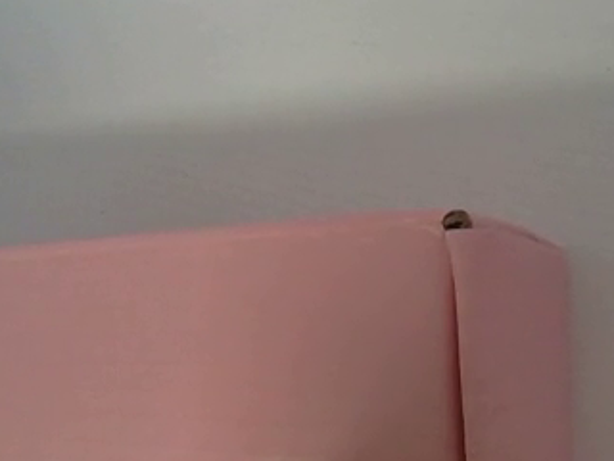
[request] Depth-wise, the surface at <261, 327> or the surface at <64, 41>: which comes first?
[reply] The surface at <261, 327> is in front.
[request] Tell which is farther away: the surface at <355, 446> or the surface at <31, 327>.
[reply] I think the surface at <31, 327>.
[request] Does the gap between the lens and the surface at <190, 381> exceed 4 cm? Reply YES or NO.
[reply] YES
[request] If you stretched a string from the surface at <64, 41> straight to the surface at <98, 143>, how long would it be?
[reply] Approximately 3 cm.
